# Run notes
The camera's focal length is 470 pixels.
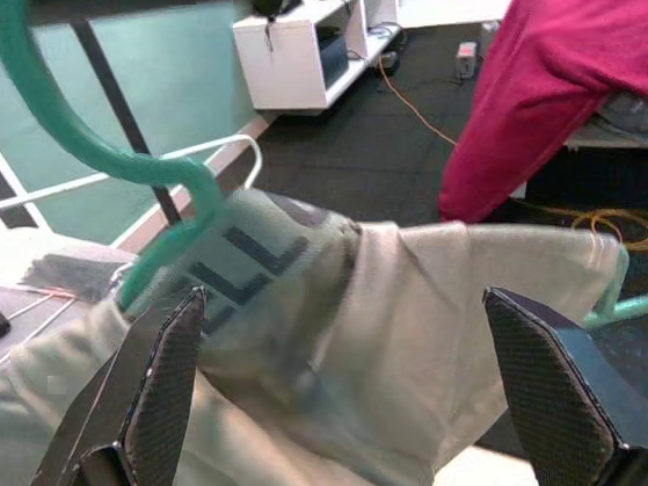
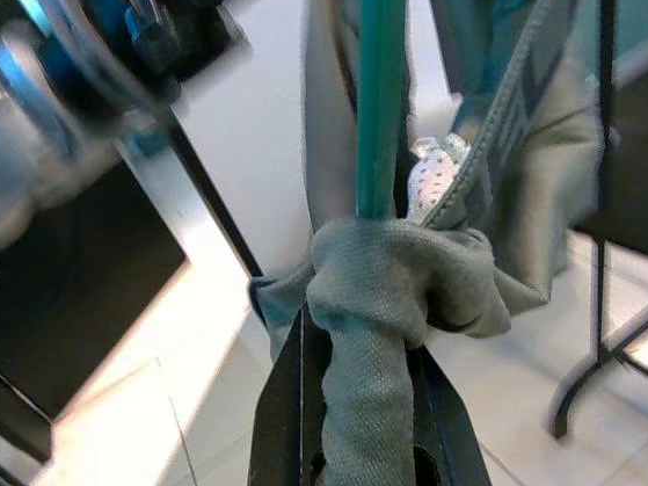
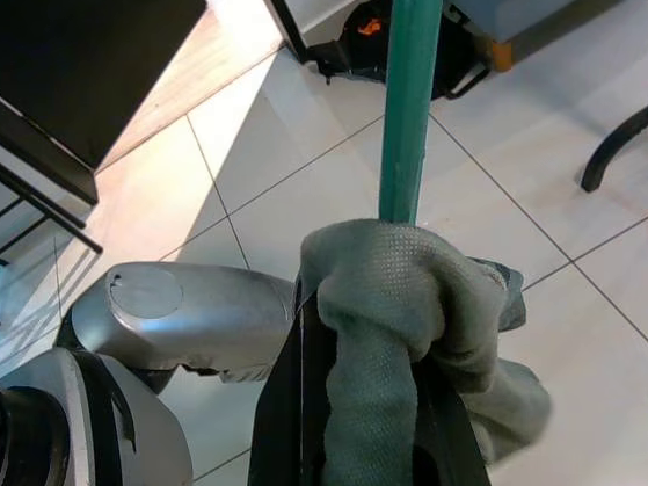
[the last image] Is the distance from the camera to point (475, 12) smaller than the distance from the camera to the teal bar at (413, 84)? nope
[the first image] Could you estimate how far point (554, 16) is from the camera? 1084 mm
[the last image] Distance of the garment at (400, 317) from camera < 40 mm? nope
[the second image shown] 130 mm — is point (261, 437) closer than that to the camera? yep
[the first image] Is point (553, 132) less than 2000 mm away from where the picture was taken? yep
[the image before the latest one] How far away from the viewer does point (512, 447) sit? 918 mm
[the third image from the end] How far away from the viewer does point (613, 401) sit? 73 mm
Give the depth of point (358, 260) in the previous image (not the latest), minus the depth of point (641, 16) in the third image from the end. -921 mm
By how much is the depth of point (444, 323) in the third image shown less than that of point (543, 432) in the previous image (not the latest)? 847 mm
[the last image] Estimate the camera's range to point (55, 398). 232 mm
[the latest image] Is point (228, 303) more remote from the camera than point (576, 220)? nope
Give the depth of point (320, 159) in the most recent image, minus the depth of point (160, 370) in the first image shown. 1132 mm
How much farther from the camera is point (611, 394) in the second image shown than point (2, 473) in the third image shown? 735 mm
